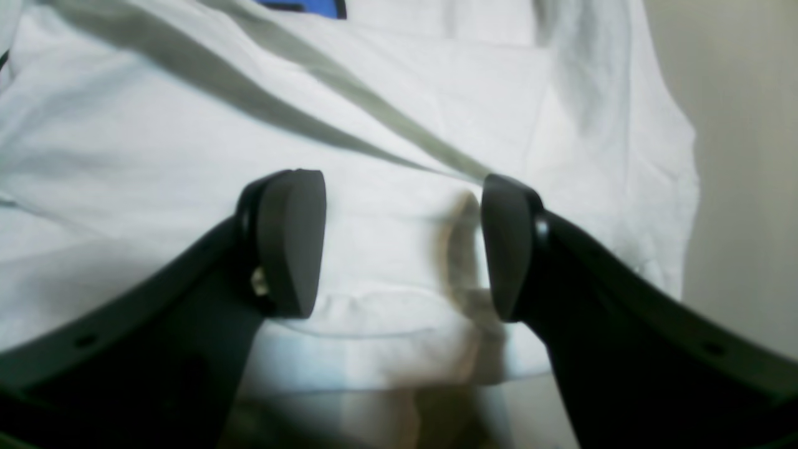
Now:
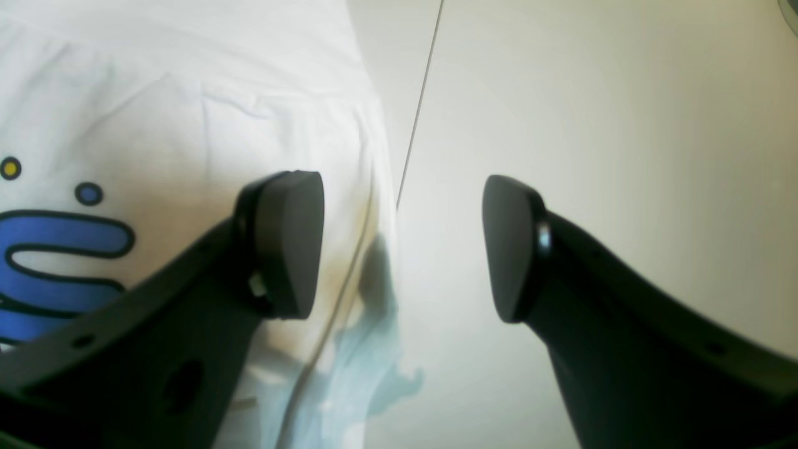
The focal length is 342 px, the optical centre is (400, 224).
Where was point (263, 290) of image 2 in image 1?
on the gripper
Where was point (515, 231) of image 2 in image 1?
on the gripper
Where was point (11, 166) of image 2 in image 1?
out of view
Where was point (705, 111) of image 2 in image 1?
out of view
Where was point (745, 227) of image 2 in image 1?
out of view
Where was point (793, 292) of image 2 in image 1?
out of view
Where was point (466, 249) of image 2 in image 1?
out of view
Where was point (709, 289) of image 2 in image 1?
out of view
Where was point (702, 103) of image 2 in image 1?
out of view
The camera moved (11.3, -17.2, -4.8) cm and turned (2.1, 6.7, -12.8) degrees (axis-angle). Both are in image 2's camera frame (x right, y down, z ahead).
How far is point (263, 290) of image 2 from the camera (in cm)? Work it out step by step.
In image 1: it moves with the camera, so can't triangulate
Depth by eye ≈ 8.8 cm
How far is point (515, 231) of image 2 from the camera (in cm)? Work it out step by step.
In image 1: it moves with the camera, so can't triangulate
Depth by eye ≈ 8.9 cm
